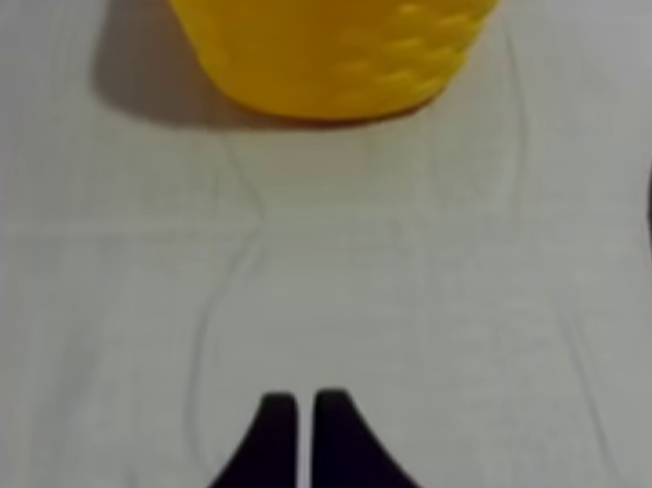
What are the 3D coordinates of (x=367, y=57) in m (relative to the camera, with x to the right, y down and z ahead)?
(0.020, -0.090, 0.330)

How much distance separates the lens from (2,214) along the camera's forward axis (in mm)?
343

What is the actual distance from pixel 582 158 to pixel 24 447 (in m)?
0.323

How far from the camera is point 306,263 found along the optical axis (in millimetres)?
330

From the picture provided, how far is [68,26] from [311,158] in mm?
206

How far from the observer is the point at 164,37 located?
1.402 feet

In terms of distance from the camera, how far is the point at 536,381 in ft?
0.970

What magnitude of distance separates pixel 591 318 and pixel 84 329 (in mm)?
236

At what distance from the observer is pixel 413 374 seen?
297 mm

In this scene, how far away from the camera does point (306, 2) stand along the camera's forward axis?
294mm

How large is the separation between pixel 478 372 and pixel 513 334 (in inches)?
1.05

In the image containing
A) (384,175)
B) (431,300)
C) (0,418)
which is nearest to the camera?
(0,418)

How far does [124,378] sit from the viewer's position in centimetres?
29.1

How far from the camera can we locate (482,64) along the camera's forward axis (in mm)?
425

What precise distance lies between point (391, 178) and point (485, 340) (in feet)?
0.334

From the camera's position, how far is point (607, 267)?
333 mm

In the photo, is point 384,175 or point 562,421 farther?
point 384,175

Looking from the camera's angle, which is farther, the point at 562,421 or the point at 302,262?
the point at 302,262

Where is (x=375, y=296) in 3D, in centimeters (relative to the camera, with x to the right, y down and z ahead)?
(2.2, 2.4, 32.0)

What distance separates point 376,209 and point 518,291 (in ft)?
0.265

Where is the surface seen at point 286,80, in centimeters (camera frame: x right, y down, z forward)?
(-2.0, -8.2, 34.7)

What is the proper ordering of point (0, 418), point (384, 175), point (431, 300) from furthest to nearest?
1. point (384, 175)
2. point (431, 300)
3. point (0, 418)

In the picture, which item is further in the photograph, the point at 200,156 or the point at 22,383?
the point at 200,156
